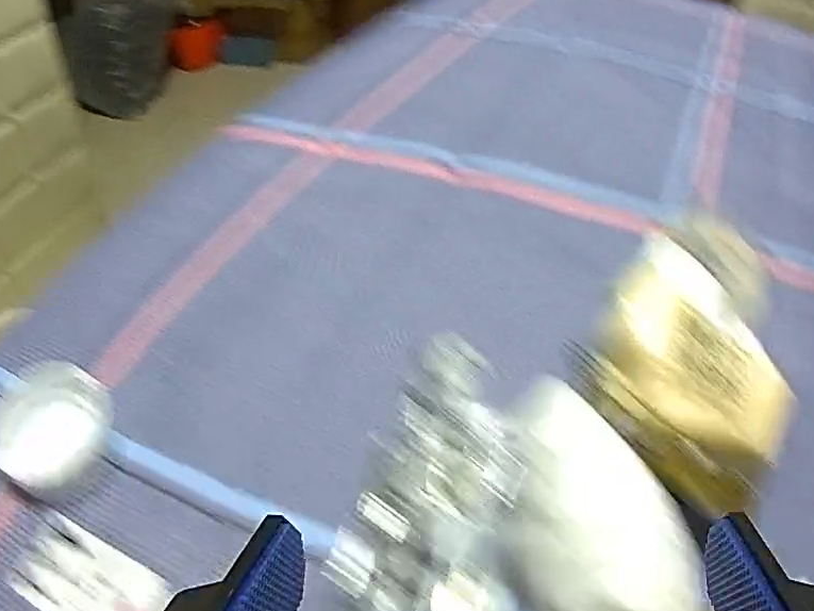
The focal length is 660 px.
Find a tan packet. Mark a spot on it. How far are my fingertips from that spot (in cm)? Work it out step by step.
Where the fingertips would meet: at (509, 546), depth: about 12.9 cm
Tan packet: at (698, 375), depth: about 15.3 cm
Ahead = object depth - fingertip depth = 15.3 - 12.9 = 2.4 cm
Right of the fingertips: about 4.5 cm
Down from the fingertips: about -3.4 cm
Distance = sqrt(ahead^2 + right^2 + down^2) = sqrt(2.4^2 + 4.5^2 + (-3.4)^2) = 6.1 cm
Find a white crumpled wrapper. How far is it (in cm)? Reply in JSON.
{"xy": [613, 588], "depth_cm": 12.0}
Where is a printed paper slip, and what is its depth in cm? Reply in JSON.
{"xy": [92, 588], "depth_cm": 13.7}
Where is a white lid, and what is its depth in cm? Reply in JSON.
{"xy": [49, 428], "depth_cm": 16.0}
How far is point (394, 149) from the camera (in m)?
0.272
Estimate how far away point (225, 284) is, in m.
0.210
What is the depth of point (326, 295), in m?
0.211
